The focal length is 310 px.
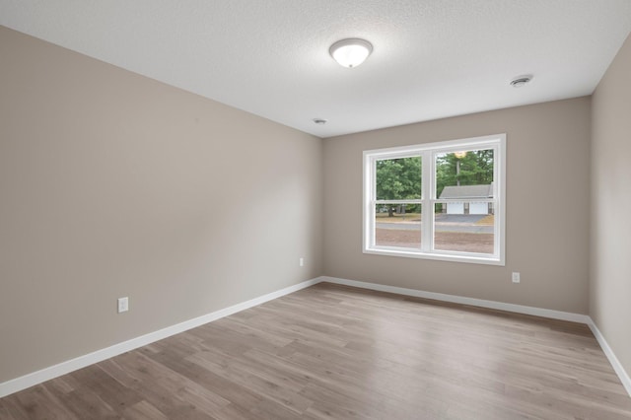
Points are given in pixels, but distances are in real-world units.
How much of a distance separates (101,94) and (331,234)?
12.2 feet

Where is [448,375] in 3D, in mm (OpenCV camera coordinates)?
(1011, 1259, 2375)

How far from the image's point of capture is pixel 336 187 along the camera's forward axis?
17.4 feet

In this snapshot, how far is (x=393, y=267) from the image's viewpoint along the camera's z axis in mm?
4715

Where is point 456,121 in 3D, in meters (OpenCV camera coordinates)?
(1.89, -1.18, 4.16)

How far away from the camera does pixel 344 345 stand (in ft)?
9.52

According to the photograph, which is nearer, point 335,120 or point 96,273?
point 96,273

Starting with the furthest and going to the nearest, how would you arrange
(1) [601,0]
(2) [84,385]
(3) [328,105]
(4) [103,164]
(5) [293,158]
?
(5) [293,158], (3) [328,105], (4) [103,164], (2) [84,385], (1) [601,0]

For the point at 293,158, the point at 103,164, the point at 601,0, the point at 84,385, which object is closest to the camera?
the point at 601,0

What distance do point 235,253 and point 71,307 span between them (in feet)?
5.52

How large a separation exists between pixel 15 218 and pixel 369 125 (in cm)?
401

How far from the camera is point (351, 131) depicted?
4984mm

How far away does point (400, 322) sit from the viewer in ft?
11.3

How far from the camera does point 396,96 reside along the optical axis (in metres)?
3.40

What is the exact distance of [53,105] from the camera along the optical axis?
2365 millimetres

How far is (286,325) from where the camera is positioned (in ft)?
11.1

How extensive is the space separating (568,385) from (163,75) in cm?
416

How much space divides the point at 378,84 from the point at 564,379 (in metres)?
2.90

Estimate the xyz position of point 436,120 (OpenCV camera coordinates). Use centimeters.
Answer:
(167, -124, 432)

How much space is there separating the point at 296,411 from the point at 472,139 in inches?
146

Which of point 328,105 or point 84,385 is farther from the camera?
point 328,105

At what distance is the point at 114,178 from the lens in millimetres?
2715
